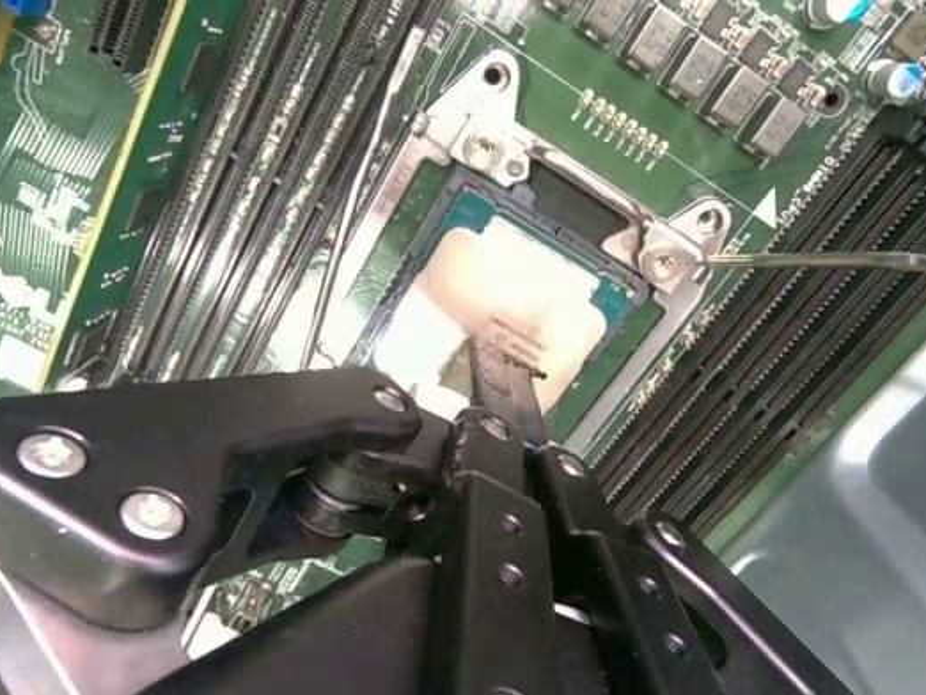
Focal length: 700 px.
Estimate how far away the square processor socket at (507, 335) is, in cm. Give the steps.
Real size ~ 4.4 cm
Opposite edges: (416, 278), (574, 376)
Size in pixels = sqrt((574 - 416)**2 + (376 - 278)**2) = 186 px
Depth = focal length * real size / size in pixels = 700 * 4.4 / 186 = 16.6 cm
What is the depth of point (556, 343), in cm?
16.3
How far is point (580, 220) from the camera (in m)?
0.156
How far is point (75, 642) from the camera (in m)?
0.063
